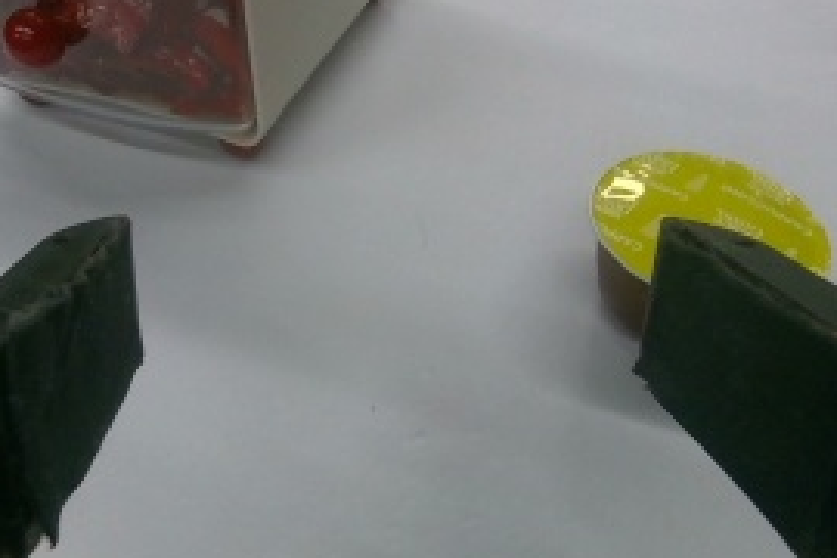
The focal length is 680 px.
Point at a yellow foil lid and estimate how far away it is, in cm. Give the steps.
Position in the image: (699, 187)
Endpoints: (593, 218), (810, 211)
Apparent size = √((810 − 593)² + (218 − 211)²) = 217 px
Actual size ≈ 5.3 cm
Depth = focal length × actual size ÷ apparent size = 680 × 5.3 ÷ 217 = 16.6 cm
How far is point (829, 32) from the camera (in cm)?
29.3
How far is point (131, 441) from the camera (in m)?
0.165
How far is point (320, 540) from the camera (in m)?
0.148
